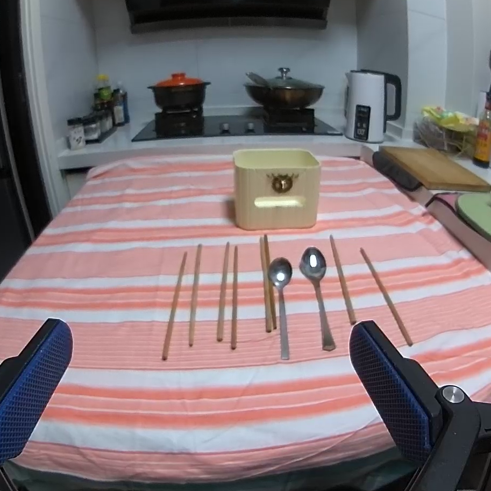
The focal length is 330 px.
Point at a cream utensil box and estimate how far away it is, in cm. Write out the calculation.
Pixel: (276, 191)
Endpoints: (234, 190), (318, 187)
Apparent span = √((318 - 234)² + (190 - 187)²) = 84 px
Physical span ≈ 15.8 cm
Depth = focal length · physical span / apparent span = 330 · 15.8 / 84 = 62.1 cm
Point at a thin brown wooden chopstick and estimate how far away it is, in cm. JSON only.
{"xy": [341, 276], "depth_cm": 48.4}
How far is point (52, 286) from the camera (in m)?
0.49
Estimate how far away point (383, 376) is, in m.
0.08
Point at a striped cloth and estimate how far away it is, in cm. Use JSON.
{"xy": [216, 412], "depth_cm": 29.4}
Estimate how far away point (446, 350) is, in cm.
31.7
